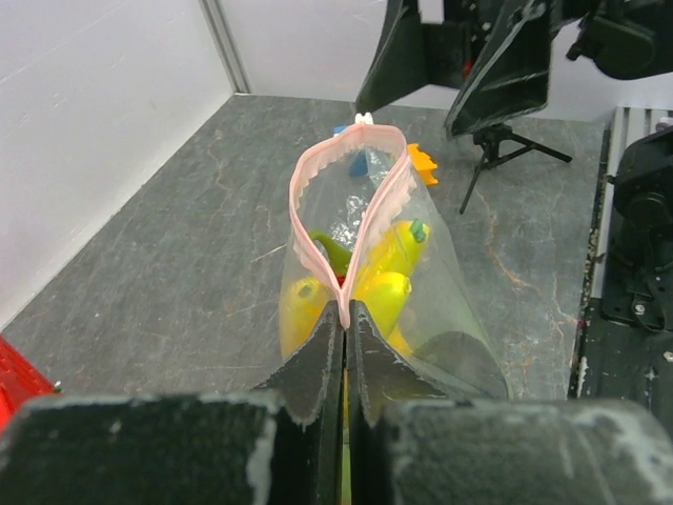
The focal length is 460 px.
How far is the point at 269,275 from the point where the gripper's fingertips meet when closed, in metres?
0.47

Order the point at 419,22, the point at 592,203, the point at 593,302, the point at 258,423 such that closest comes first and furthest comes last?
the point at 258,423
the point at 419,22
the point at 593,302
the point at 592,203

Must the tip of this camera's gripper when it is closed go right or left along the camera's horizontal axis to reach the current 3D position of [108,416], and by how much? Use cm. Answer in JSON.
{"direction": "left", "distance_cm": 2.0}

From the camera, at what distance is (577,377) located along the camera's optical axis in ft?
1.45

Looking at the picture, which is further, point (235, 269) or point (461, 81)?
point (235, 269)

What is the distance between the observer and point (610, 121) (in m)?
0.70

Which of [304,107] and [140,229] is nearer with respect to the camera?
[140,229]

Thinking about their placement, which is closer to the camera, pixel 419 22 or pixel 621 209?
pixel 419 22

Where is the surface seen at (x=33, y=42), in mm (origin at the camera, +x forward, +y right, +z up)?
(630, -414, 286)

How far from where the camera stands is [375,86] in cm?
35.2

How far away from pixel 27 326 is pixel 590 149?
83.3 centimetres

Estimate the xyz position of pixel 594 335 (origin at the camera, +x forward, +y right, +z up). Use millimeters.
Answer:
(464, 270, -86)

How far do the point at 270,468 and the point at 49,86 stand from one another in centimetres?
78.5

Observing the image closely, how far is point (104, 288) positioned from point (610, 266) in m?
0.66

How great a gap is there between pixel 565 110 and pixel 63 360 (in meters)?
0.81

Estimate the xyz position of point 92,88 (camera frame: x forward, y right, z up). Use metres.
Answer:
(0.714, -0.379, 0.254)

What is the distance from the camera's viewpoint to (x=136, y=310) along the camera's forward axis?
2.002 ft

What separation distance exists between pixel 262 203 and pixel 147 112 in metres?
0.30

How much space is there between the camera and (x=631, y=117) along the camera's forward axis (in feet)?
2.23

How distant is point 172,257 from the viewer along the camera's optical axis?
665 millimetres

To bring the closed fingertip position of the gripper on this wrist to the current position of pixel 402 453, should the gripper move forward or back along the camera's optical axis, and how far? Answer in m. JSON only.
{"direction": "back", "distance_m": 0.117}

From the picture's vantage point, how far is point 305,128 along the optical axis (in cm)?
82.2

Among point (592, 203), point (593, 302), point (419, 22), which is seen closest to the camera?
point (419, 22)

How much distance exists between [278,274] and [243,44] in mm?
556

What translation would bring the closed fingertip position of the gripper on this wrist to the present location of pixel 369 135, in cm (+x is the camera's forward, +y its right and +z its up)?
(4.0, 1.1, 6.8)

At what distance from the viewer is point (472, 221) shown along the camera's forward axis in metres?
0.60

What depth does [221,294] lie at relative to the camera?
1.976 ft
